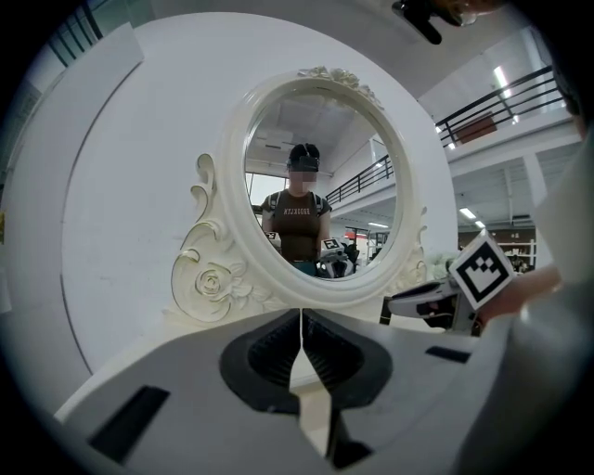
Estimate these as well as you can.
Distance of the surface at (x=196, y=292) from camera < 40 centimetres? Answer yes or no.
Yes
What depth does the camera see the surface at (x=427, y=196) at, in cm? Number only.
40.3
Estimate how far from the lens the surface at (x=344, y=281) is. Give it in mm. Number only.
291
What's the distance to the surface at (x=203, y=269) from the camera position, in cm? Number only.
20.3
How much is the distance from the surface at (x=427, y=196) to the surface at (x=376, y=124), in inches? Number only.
12.6
